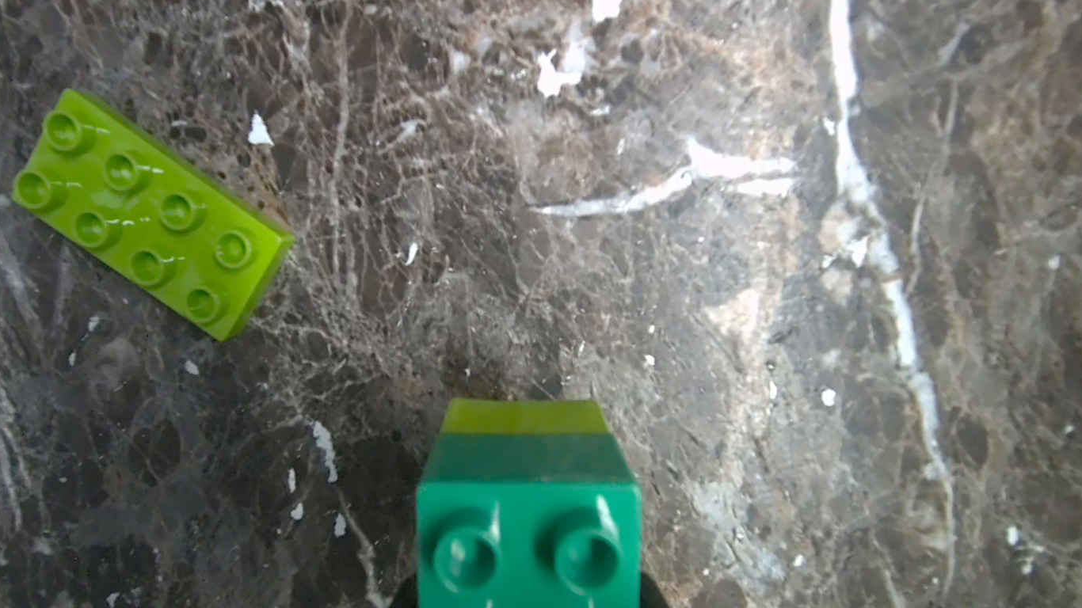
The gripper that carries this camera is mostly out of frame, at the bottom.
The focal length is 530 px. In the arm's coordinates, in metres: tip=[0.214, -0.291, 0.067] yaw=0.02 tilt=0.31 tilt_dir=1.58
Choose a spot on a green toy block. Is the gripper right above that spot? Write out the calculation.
Green toy block: at (528, 574)
Where the gripper would land: (515, 598)
Error right in the picture ≈ 0.001 m
Error up in the picture ≈ 0.021 m
Picture right, in the arm's axes = (cos(yaw), sin(yaw)) = (cos(0.02), sin(0.02)) = (1.000, 0.020)
Picture up, in the arm's axes = (-sin(yaw), cos(yaw)) = (-0.020, 1.000)
Move = error right × picture right + error up × picture up = 0.001 × (1.000, 0.020) + 0.021 × (-0.020, 1.000) = (0.001, 0.021) m
Target = tip + move = (0.214, -0.291) + (0.001, 0.021) = (0.215, -0.270) m
Length of the move = √(0.001² + 0.021²) = 0.021 m
Lined up (within 0.02 m)? 0.021 ≥ 0.02, so no
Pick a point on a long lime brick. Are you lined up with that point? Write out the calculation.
Long lime brick: at (152, 212)
Where the gripper would land: (515, 598)
Error right in the picture ≈ -0.094 m
Error up in the picture ≈ 0.064 m
Picture right, in the arm's axes = (cos(yaw), sin(yaw)) = (cos(0.02), sin(0.02)) = (1.000, 0.020)
Picture up, in the arm's axes = (-sin(yaw), cos(yaw)) = (-0.020, 1.000)
Move = error right × picture right + error up × picture up = -0.094 × (1.000, 0.020) + 0.064 × (-0.020, 1.000) = (-0.095, 0.062) m
Target = tip + move = (0.214, -0.291) + (-0.095, 0.062) = (0.119, -0.229) m
Length of the move = √((-0.095)² + 0.062²) = 0.113 m
Lined up (within 0.02 m)? 0.113 ≥ 0.02, so no
